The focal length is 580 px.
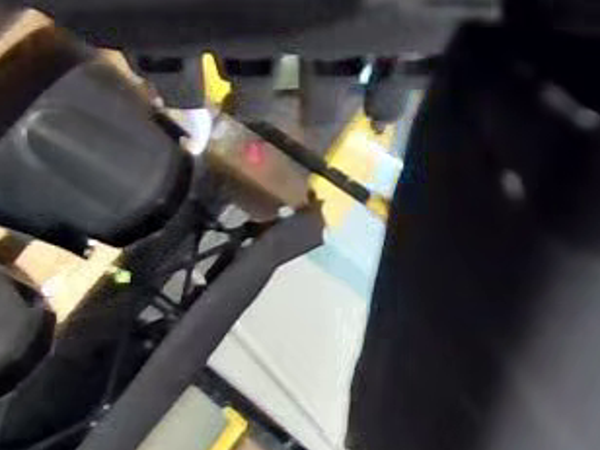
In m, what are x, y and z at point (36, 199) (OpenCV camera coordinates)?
(-0.197, -0.018, 0.425)

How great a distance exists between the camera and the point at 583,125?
41 millimetres

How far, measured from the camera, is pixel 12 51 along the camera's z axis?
35.1cm

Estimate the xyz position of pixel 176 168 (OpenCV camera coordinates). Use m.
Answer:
(-0.124, -0.055, 0.575)

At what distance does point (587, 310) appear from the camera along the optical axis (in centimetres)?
4.4

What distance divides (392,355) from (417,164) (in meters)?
0.02

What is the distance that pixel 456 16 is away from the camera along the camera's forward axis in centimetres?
5.5

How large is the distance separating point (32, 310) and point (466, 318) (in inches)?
21.68

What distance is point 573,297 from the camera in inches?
1.71

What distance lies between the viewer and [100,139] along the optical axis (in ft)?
1.48

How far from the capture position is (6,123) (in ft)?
1.12

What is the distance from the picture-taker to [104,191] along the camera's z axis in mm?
494

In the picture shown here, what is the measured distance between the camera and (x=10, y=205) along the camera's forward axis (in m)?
0.40

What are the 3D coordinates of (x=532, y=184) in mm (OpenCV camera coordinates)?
(17, -3, 43)
